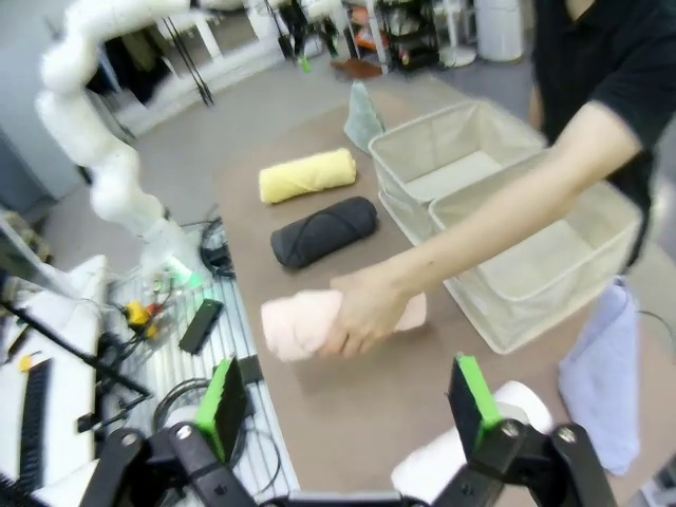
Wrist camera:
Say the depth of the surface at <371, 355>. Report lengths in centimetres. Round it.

60 cm.

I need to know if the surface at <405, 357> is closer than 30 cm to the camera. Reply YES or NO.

NO.

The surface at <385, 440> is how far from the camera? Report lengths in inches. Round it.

20 in.

